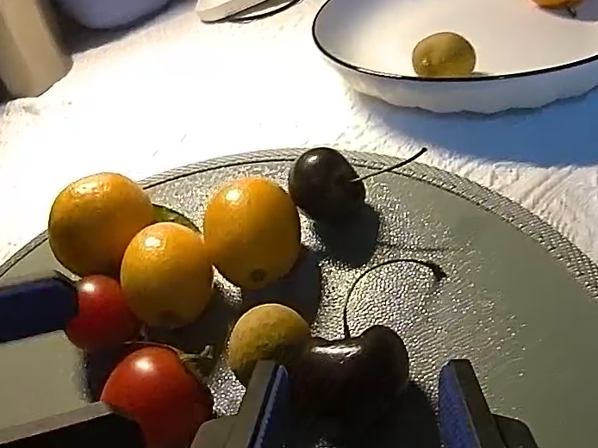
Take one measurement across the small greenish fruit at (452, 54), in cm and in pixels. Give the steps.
Physical size: about 2.8 cm
Edges: (411, 55), (475, 54)
Size in the image = sqrt((475 - 411)^2 + (55 - 54)^2) = 64 px
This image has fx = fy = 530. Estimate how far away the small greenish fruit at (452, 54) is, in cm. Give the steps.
Depth = focal length * physical size / size in the image = 530 * 2.8 / 64 = 23.2 cm
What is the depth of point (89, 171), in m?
0.269
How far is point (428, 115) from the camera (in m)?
0.234
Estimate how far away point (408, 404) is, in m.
0.138
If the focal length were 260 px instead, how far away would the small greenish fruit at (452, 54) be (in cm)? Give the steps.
Depth = focal length * physical size / size in the image = 260 * 2.8 / 64 = 11.4 cm
